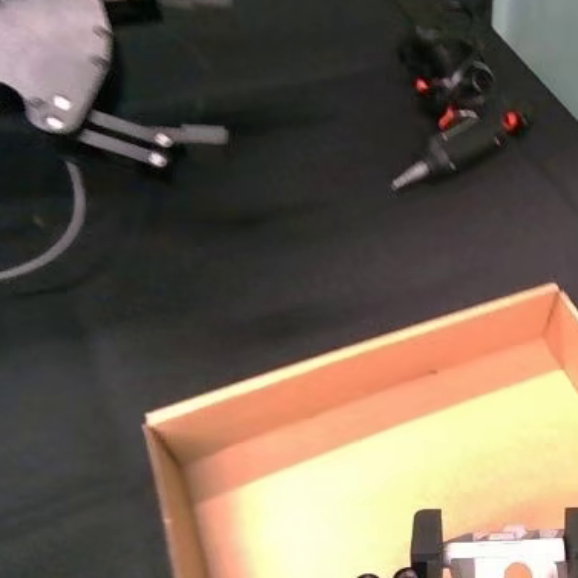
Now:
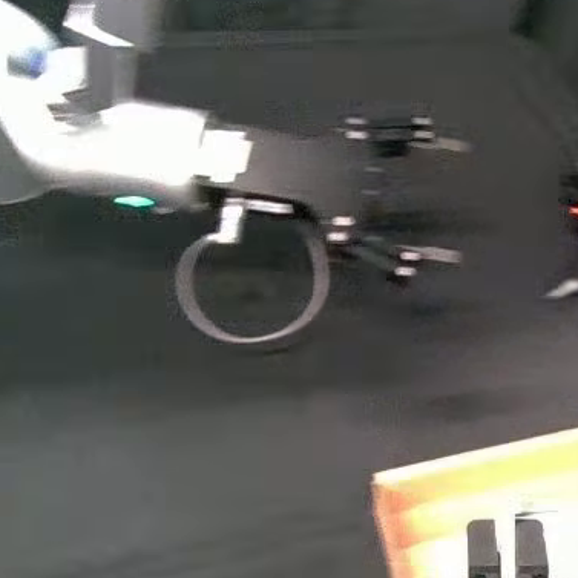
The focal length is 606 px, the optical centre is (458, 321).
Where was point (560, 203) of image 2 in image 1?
[407, 83]
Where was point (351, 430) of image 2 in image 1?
[138, 370]
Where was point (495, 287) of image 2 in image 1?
[327, 184]
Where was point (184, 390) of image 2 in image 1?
out of view
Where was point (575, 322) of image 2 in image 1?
[423, 212]
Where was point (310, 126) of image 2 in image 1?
hidden
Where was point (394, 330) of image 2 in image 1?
[198, 248]
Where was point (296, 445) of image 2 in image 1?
[66, 398]
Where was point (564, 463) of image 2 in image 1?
[401, 372]
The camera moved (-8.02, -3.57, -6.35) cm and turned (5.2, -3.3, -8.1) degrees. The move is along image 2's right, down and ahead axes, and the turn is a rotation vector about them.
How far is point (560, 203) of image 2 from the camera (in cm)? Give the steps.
In image 1: (407, 83)
Lens distortion: small
Without the rotation = (407, 83) rotated by (-5.2, 3.3, 8.1) degrees = (472, 142)
Disparity in x = 472 - 560 = -88 px
Pixels from centre = 472 - 458 = 14 px
Depth = (focal length * move right - pixels from centre * move ahead) / disparity = (606 * (-8.02) - 14 * (-6.35)) / (-88) = (-4860.12 - (-88.9)) / (-88) = -4771.22 / (-88) = 54.2 cm
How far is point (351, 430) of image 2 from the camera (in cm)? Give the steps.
In image 1: (138, 370)
Lens distortion: small
Without the rotation = (138, 370) rotated by (-5.2, 3.3, 8.1) degrees = (172, 381)
Disparity in x = 172 - 351 = -179 px
Pixels from centre = 172 - 458 = -286 px
Depth = (focal length * move right - pixels from centre * move ahead) / disparity = (606 * (-8.02) - (-286) * (-6.35)) / (-179) = (-4860.12 - 1816.1) / (-179) = -6676.22 / (-179) = 37.3 cm
